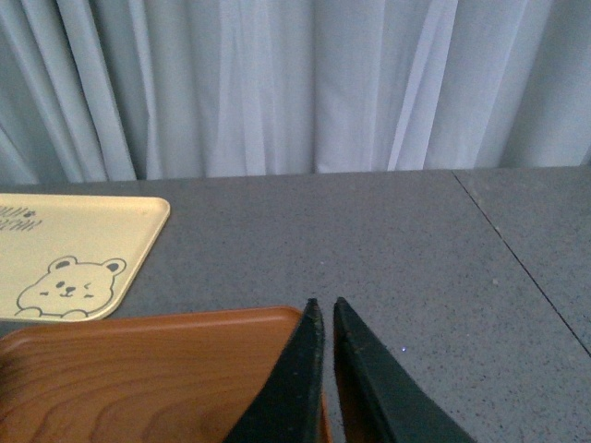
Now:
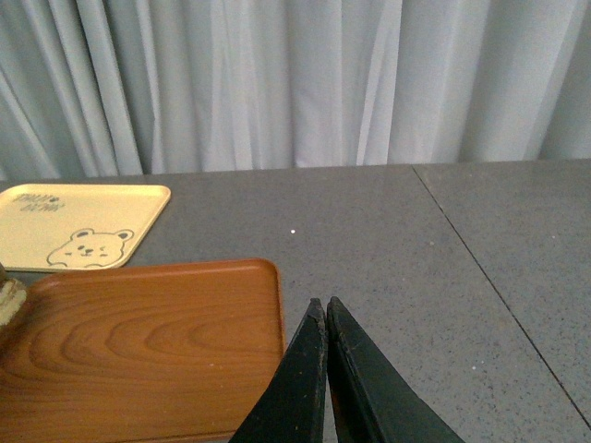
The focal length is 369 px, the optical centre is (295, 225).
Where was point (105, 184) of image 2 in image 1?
[91, 194]
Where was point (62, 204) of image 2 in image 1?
[38, 221]
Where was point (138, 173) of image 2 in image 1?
[131, 178]
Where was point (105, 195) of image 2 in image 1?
[92, 208]
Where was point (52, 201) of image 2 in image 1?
[26, 216]
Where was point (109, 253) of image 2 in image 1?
[95, 293]
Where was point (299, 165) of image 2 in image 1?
[321, 170]
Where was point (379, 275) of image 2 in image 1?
[436, 329]
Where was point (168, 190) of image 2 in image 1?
[167, 204]
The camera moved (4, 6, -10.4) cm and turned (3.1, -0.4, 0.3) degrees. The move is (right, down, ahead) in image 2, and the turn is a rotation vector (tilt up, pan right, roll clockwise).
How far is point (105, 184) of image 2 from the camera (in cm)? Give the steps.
In image 1: (91, 194)
Lens distortion: small
Corrected for the turn = (91, 194) rotated by (-3.1, 0.4, -0.3) degrees = (95, 215)
Parallax in y = 215 - 184 = 31 px
Pixels from centre = 215 - 225 = -10 px
Depth = (focal length · move down - pixels from centre · move ahead) / parallax = (369 · 6 - (-10) · (-10.4)) / 31 = (2214 - 104) / 31 = 2110 / 31 = 68.1 cm
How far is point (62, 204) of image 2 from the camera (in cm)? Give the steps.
In image 1: (38, 221)
Lens distortion: small
Corrected for the turn = (38, 221) rotated by (-3.1, 0.4, -0.3) degrees = (42, 242)
Parallax in y = 242 - 204 = 38 px
Pixels from centre = 242 - 225 = 17 px
Depth = (focal length · move down - pixels from centre · move ahead) / parallax = (369 · 6 - 17 · (-10.4)) / 38 = (2214 - (-176.8)) / 38 = 2390.8 / 38 = 62.9 cm
